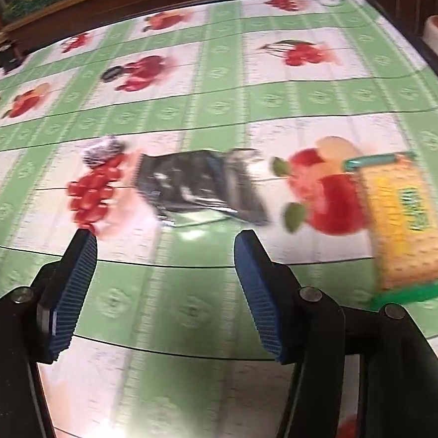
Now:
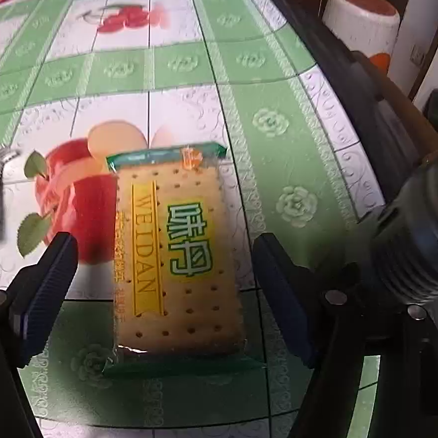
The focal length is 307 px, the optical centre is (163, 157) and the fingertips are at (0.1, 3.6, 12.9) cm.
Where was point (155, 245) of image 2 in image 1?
[398, 213]
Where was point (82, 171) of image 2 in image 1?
[321, 171]
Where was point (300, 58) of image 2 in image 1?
out of view
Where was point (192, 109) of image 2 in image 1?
[382, 130]
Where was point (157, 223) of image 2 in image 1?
[395, 200]
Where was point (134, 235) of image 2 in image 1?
[384, 208]
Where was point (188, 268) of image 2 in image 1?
[419, 226]
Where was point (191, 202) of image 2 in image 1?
[410, 188]
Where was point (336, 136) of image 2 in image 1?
out of view
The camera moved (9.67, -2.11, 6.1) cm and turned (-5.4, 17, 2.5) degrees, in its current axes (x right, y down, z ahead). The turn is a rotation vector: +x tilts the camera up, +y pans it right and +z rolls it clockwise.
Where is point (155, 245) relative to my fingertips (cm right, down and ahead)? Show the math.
In image 1: (398, 213)
Lens distortion: too large to triangulate
Depth by eye: about 11.7 cm
Right of the camera = (x - centre x) * depth / focal length = (155 - 163) * 11.7 / 307 = -0.3 cm
Down from the camera = (y - centre y) * depth / focal length = (245 - 157) * 11.7 / 307 = 3.4 cm
From the fingertips = (right, down, depth) - fingertips = (-0.3, 3.4, 11.7) - (0.1, 3.6, 12.9) = (-0.4, -0.2, -1.2) cm
Is that point where the fingertips would close? yes
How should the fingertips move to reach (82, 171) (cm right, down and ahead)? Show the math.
In image 1: (321, 171)
Lens distortion: too large to triangulate
Depth by eye: about 16.8 cm
Right of the camera = (x - centre x) * depth / focal length = (82 - 163) * 16.8 / 307 = -4.4 cm
Down from the camera = (y - centre y) * depth / focal length = (171 - 157) * 16.8 / 307 = 0.8 cm
From the fingertips = (right, down, depth) - fingertips = (-4.4, 0.8, 16.8) - (0.1, 3.6, 12.9) = (-4.5, -2.8, 3.9) cm
Is that point where the fingertips would close? no
